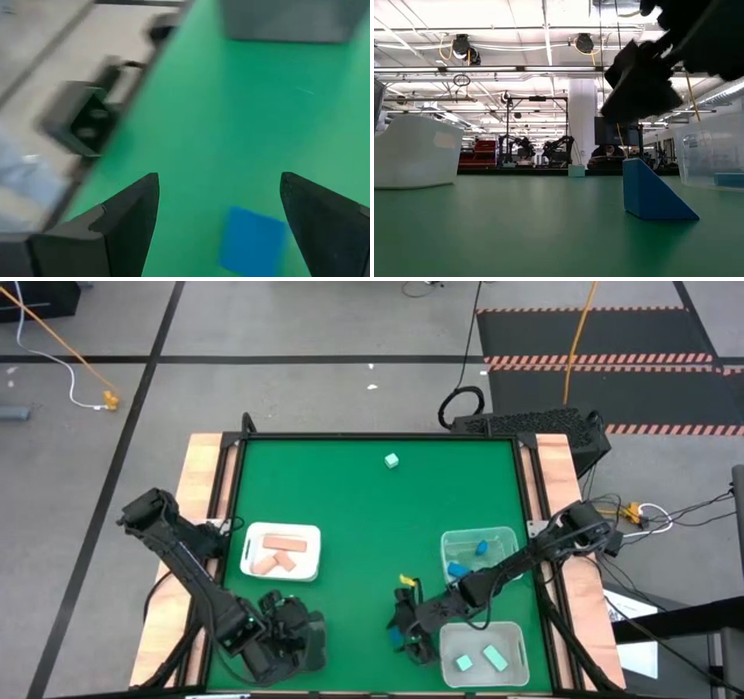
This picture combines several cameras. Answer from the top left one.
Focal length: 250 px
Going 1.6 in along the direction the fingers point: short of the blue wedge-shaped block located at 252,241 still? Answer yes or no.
No

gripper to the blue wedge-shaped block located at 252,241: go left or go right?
Right

